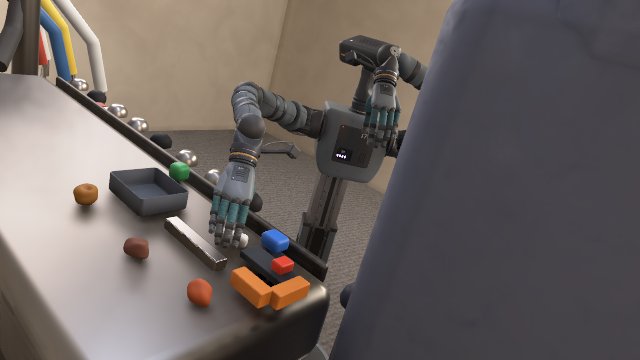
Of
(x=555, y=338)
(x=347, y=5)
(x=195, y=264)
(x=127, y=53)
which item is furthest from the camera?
(x=347, y=5)

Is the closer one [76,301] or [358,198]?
[76,301]

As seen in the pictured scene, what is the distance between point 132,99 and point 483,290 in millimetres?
4535

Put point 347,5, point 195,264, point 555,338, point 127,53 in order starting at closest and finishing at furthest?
point 555,338
point 195,264
point 127,53
point 347,5

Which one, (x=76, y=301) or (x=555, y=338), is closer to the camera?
(x=555, y=338)

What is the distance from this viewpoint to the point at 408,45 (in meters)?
4.451

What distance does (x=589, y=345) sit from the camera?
0.523 metres

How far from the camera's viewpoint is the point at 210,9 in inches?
184.58

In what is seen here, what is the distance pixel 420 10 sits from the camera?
4329mm

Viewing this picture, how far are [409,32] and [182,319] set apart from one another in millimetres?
4288

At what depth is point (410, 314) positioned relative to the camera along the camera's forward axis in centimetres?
67.9

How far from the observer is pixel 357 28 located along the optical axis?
4.822m

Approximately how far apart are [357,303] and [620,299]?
0.396 meters

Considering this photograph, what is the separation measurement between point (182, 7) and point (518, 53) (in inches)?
178.97

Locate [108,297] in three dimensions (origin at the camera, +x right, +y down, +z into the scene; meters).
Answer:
(-0.334, 0.186, 0.680)

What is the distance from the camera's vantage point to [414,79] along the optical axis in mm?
1140

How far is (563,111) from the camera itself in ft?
1.690

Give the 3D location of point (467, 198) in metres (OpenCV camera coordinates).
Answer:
(0.206, 0.026, 0.601)

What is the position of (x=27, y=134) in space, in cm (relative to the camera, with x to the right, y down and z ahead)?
(-79.3, -12.3, 116.7)

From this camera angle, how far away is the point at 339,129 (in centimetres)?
136.5

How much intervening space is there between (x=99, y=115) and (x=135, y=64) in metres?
3.153

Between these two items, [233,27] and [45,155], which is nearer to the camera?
[45,155]

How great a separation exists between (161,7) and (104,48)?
2.293ft
